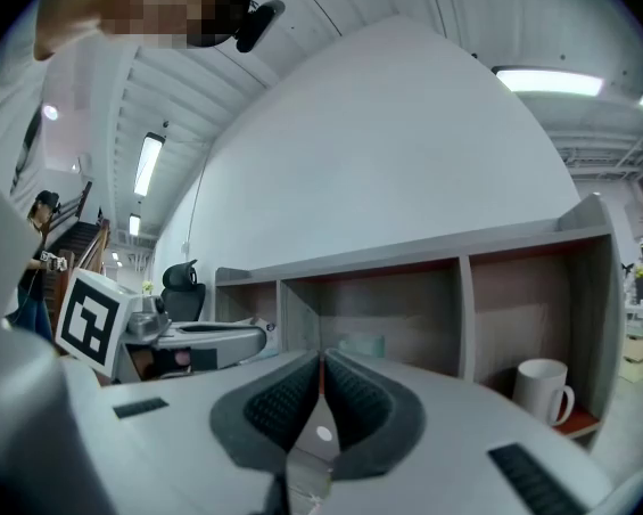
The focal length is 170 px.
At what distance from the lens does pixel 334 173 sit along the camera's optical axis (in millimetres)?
479

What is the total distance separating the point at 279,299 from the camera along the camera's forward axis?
12.69 inches

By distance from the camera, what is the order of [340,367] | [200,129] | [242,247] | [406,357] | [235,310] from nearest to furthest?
[340,367]
[406,357]
[235,310]
[242,247]
[200,129]

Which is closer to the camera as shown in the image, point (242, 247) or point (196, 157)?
point (242, 247)

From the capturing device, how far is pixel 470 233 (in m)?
0.263

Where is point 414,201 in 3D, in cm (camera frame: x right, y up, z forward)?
(20.4, 12.4, 34.3)

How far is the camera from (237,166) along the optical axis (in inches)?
35.09

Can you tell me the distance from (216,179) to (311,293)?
1.179m

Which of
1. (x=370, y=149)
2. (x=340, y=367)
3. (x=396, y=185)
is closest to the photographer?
(x=340, y=367)

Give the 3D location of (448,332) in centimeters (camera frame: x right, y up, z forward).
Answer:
(24.0, -13.7, 26.4)

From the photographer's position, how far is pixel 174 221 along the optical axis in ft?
6.034

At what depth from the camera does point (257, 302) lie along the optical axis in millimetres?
546

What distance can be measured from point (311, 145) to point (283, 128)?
0.930ft

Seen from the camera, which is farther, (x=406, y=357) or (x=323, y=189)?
(x=323, y=189)

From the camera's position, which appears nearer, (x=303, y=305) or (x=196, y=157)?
(x=303, y=305)

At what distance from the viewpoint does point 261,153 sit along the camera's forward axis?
0.758 metres

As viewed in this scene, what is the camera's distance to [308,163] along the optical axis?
547 mm

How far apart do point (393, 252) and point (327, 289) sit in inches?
7.22

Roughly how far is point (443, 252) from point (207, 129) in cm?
228.5

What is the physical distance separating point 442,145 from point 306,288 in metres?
0.472

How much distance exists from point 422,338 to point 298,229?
42.6 centimetres

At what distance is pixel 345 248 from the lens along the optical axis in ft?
1.363

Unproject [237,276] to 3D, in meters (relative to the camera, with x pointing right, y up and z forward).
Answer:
(-0.290, -0.063, 0.553)
